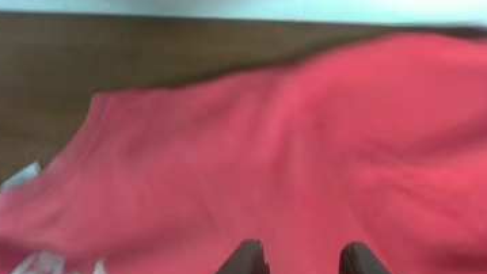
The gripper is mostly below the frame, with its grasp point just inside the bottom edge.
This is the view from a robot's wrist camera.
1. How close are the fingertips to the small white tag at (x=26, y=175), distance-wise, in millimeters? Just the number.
346
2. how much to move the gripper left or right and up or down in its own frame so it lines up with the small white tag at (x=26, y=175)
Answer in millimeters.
left: 226, then down: 132
